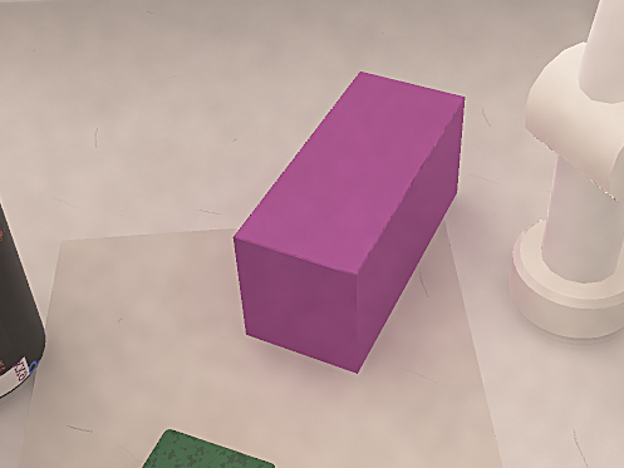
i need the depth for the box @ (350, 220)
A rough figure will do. 0.55 metres.
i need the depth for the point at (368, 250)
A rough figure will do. 0.53 metres.
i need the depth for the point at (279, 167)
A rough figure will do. 0.72 metres.
